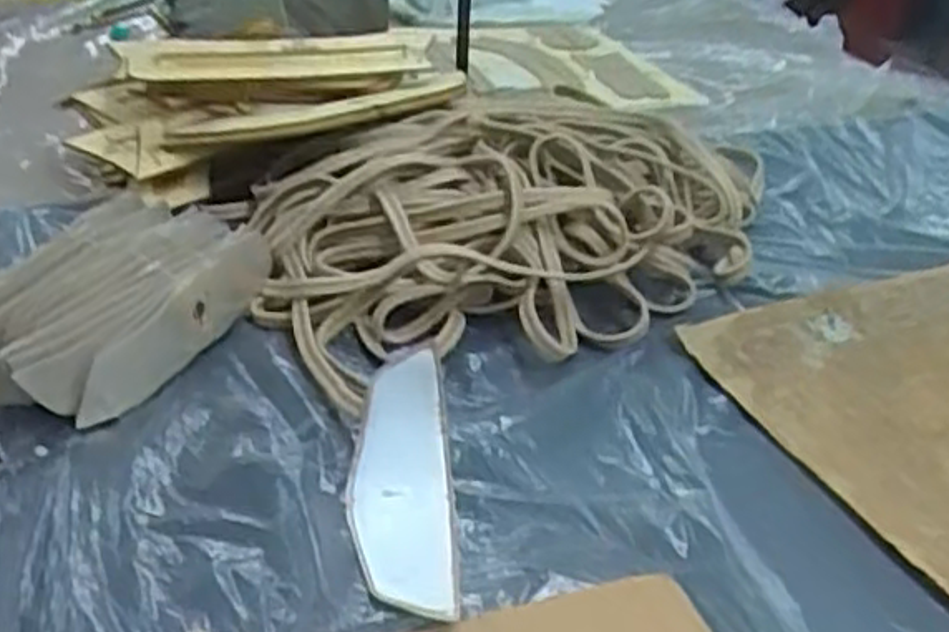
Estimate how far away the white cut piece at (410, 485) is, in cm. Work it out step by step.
Opposite edges: (401, 352), (428, 619)
Real size ≈ 13.0 cm
Size in the image = √((428 − 401)² + (619 − 352)²) = 268 px
Focal length ≈ 1000 px
Distance from the camera = focal length × real size ÷ size in the image = 1000 × 13.0 ÷ 268 = 48.5 cm
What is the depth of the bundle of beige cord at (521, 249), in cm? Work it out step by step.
Opposite edges: (251, 304), (757, 159)
Real size ≈ 35.7 cm
Size in the image = √((757 − 251)² + (304 − 159)²) = 526 px
Distance from the camera = focal length × real size ÷ size in the image = 1000 × 35.7 ÷ 526 = 67.9 cm
